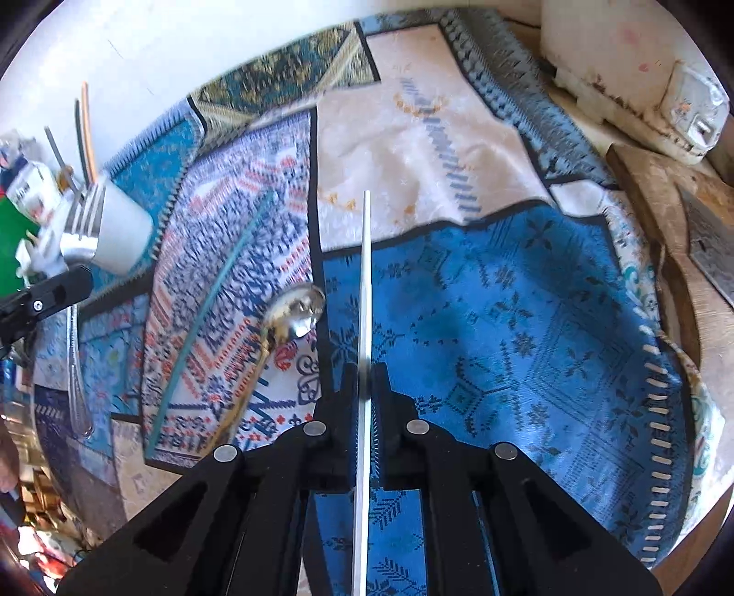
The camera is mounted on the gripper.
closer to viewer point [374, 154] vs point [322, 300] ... Point [322, 300].
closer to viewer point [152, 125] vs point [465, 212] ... Point [465, 212].
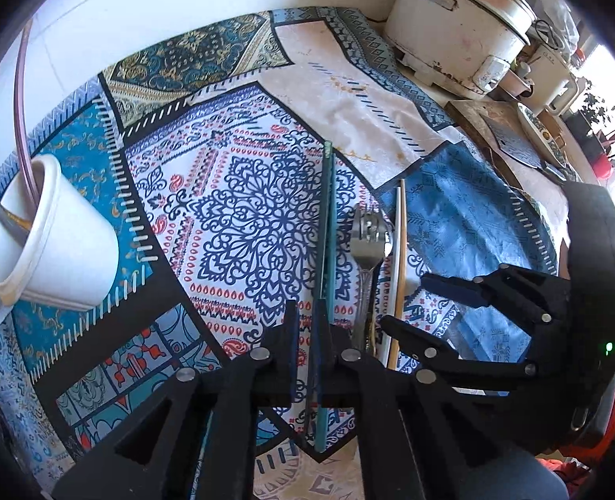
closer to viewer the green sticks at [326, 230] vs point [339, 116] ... The green sticks at [326, 230].
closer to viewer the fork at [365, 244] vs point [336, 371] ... Point [336, 371].
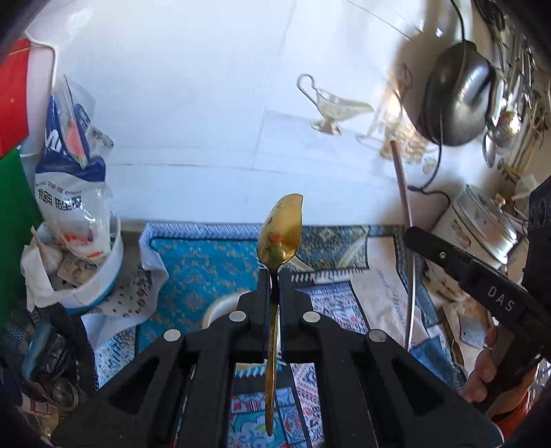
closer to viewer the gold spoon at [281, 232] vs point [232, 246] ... The gold spoon at [281, 232].
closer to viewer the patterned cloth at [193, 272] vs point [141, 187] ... Point [141, 187].
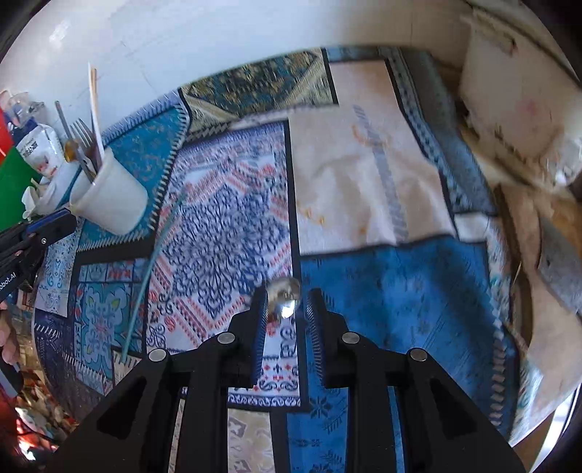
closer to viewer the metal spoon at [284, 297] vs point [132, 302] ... The metal spoon at [284, 297].
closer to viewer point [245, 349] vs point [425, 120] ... Point [245, 349].
